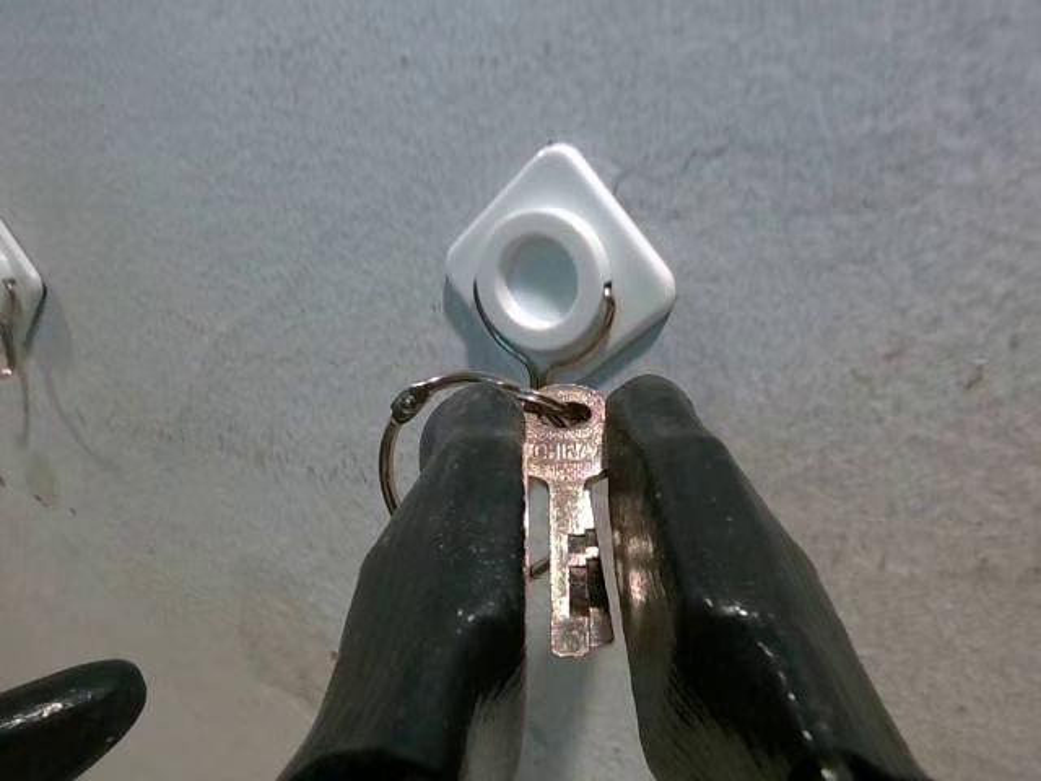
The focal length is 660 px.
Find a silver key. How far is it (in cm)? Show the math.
Pixel: (561, 456)
Opposite edges: (563, 385), (573, 655)
Span in the image = √((573 − 563)² + (655 − 385)²) = 270 px
Physical span ≈ 4.5 cm
Depth = focal length × physical span ÷ span in the image = 660 × 4.5 ÷ 270 = 11.0 cm
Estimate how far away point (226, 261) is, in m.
0.206
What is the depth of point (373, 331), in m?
0.179
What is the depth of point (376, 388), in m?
0.183
